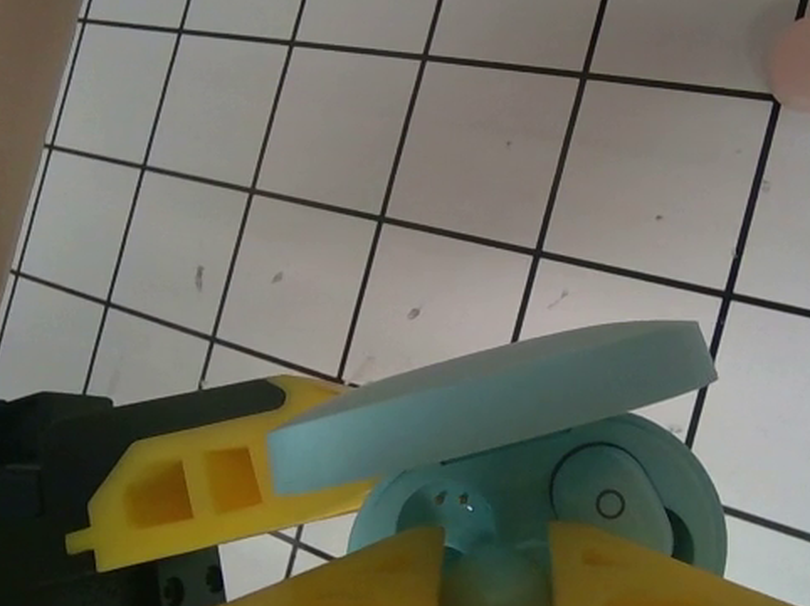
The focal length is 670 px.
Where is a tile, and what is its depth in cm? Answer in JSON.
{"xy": [488, 128], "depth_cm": 37.7}
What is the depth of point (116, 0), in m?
0.494
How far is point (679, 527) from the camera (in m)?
0.097
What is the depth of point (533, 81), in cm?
37.0
